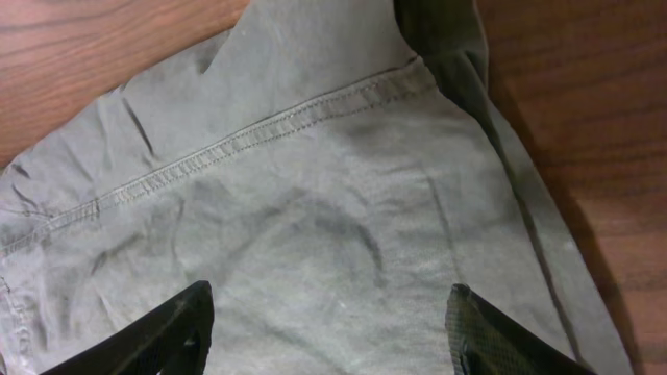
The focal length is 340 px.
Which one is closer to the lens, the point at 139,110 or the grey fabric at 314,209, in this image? grey fabric at 314,209
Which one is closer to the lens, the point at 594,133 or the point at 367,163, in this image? point at 594,133
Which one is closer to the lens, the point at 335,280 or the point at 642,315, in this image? point at 642,315
